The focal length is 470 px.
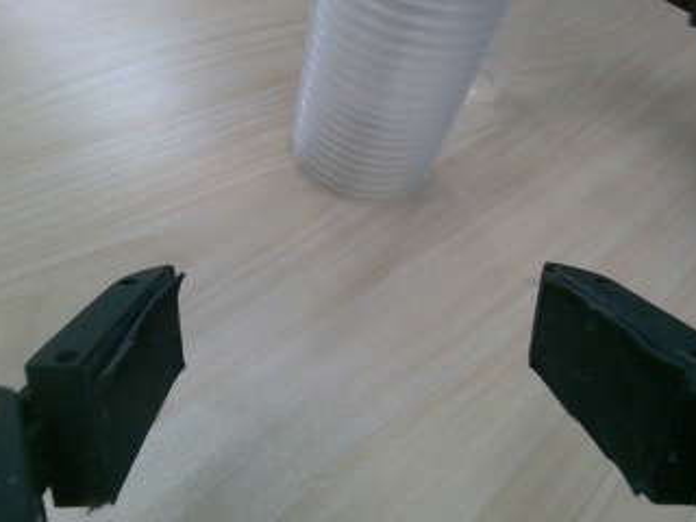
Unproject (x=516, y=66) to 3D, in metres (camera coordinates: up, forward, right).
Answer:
(0.132, 0.329, 0.114)

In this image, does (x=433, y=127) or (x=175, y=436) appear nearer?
(x=175, y=436)

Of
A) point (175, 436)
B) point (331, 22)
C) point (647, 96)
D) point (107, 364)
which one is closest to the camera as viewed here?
point (107, 364)

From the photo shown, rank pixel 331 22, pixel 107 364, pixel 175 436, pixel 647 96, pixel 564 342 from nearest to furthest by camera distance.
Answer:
pixel 107 364, pixel 564 342, pixel 175 436, pixel 331 22, pixel 647 96

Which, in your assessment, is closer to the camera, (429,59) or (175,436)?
(175,436)

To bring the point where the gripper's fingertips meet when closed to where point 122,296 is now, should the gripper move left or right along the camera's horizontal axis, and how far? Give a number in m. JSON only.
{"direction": "left", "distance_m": 0.040}

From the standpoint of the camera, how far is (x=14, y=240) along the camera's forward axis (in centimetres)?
17.0

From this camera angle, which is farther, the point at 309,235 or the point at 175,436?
the point at 309,235

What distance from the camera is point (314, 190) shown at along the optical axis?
0.719ft

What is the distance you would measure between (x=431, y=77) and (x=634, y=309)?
121 mm

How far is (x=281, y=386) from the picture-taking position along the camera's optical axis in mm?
161

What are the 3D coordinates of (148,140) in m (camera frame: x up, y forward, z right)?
(0.057, 0.216, -0.094)

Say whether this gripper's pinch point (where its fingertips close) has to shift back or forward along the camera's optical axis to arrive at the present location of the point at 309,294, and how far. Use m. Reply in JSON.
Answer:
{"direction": "forward", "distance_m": 0.071}

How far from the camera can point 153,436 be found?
0.143m

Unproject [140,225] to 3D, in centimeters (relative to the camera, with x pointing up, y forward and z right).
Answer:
(1.5, 18.7, -8.5)

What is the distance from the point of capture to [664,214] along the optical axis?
0.265 meters

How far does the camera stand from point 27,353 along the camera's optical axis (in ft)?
0.485

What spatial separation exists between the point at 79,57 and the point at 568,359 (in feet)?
0.886

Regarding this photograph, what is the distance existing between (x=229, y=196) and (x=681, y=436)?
0.178 metres

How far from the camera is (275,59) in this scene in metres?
0.276

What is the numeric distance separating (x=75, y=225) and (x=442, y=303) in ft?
0.498

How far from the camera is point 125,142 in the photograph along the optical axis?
0.695 feet

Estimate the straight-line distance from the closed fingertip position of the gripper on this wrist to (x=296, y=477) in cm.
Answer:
7.0

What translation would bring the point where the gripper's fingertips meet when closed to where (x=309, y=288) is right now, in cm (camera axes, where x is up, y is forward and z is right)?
(-0.3, 7.3, -1.6)

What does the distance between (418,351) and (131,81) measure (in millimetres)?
198

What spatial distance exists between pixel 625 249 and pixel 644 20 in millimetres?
294

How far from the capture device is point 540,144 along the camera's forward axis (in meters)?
0.280
